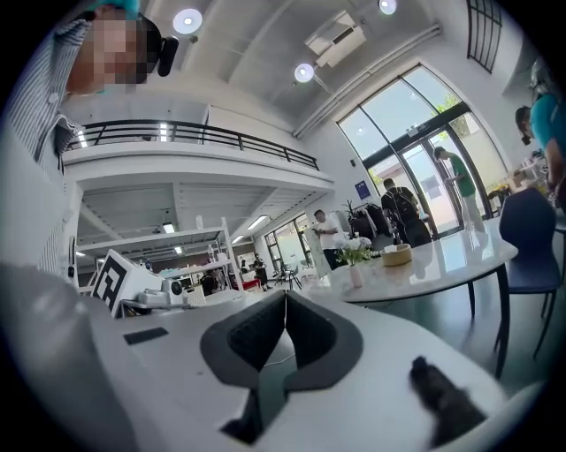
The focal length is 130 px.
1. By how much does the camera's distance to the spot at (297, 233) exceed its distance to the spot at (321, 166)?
4.5 ft
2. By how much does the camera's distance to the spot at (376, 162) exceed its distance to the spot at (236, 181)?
3.2 ft
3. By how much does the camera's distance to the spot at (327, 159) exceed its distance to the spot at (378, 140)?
3.4 ft
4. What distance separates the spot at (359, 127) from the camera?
10.8 ft
